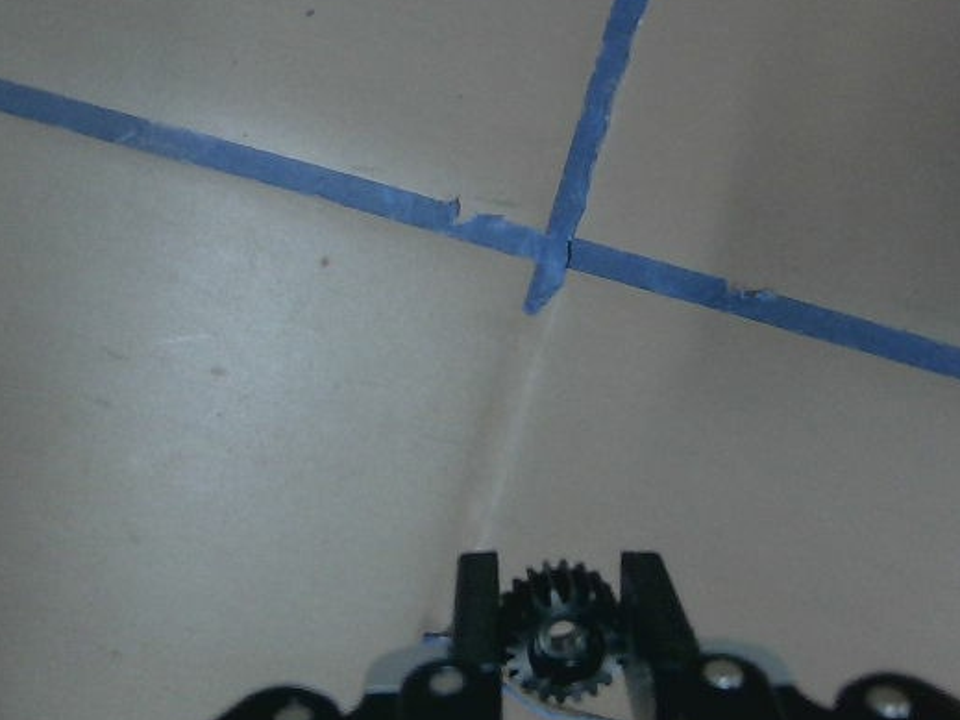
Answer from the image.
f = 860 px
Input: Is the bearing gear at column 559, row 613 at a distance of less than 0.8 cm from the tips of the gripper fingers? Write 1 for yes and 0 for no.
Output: 0
